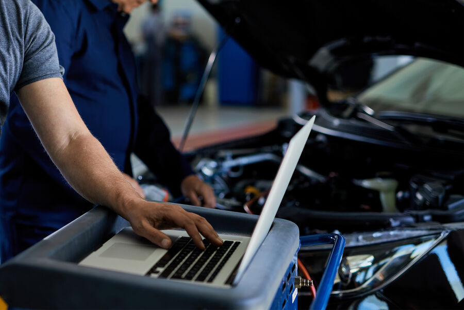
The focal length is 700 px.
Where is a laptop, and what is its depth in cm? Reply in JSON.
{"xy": [186, 250], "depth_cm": 89.2}
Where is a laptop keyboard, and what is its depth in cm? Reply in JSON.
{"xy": [194, 260], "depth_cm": 86.3}
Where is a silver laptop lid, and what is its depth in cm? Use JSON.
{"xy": [276, 195], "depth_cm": 82.7}
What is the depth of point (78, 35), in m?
1.282
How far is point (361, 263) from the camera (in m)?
1.205
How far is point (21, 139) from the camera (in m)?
1.203
